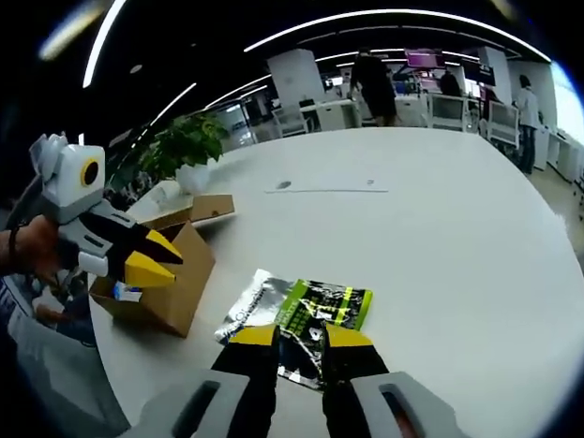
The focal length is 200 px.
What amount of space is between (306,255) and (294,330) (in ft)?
0.374

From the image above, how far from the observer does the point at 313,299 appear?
8.36 inches

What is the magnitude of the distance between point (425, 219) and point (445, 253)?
0.075m

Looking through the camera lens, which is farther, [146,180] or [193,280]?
[146,180]

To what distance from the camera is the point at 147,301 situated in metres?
0.171

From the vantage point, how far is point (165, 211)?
69.7cm

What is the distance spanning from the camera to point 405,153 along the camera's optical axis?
474 millimetres

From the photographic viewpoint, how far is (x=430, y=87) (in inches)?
74.96

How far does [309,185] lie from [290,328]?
0.332 metres

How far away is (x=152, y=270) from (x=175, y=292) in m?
0.104

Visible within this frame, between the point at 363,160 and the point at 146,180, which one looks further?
the point at 146,180

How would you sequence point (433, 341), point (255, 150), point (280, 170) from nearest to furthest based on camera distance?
point (433, 341) → point (280, 170) → point (255, 150)

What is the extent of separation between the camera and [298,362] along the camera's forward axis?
155 mm

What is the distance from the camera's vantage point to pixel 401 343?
0.138 meters

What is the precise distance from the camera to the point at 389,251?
23.5 centimetres

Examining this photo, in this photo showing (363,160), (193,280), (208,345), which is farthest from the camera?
(363,160)

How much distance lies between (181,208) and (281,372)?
65.7 centimetres

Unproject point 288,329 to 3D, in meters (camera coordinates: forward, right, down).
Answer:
(0.188, -0.005, 0.118)

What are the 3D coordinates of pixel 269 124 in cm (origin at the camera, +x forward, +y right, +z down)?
(493.0, -61.7, -256.2)

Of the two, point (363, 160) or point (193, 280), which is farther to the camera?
point (363, 160)

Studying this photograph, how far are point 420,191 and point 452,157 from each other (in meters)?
0.245

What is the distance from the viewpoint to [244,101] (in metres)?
5.158

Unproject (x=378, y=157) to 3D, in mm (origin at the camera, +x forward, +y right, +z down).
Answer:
(492, 235, -173)
